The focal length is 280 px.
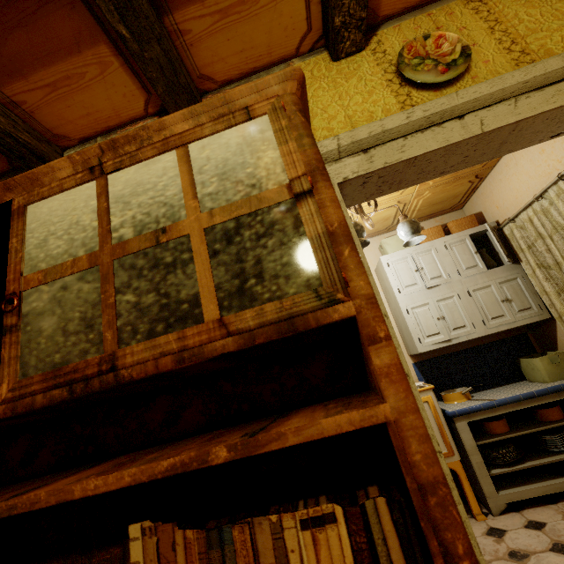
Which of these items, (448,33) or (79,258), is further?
(448,33)

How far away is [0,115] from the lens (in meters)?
1.27

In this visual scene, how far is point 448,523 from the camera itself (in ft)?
1.48

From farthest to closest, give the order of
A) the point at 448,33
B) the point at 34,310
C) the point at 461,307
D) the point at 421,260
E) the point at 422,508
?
the point at 421,260, the point at 461,307, the point at 448,33, the point at 34,310, the point at 422,508

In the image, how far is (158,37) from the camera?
1113 millimetres

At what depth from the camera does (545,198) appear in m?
2.38

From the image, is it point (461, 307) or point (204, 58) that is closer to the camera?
point (204, 58)

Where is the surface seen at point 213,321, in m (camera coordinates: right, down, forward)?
(-0.15, 0.09, 0.62)

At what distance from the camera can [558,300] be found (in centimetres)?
254

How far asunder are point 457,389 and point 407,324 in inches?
34.9

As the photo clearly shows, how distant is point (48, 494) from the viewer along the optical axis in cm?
59

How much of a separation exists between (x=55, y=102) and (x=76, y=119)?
101 millimetres

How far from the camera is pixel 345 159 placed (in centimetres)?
117

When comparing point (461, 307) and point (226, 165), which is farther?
point (461, 307)

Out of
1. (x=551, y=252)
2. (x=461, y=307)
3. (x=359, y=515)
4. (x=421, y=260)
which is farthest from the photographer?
(x=421, y=260)

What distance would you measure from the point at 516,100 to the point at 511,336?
299cm

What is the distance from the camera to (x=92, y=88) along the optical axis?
1330 mm

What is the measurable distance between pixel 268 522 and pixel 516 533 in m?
2.58

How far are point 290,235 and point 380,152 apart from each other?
2.47 ft

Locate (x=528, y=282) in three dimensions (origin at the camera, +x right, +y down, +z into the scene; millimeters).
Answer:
(2515, 4, 2879)

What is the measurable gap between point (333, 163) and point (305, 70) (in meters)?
0.61

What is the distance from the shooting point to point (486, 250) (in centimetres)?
332

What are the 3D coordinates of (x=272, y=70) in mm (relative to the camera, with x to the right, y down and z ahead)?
(-47, -1081, 1444)
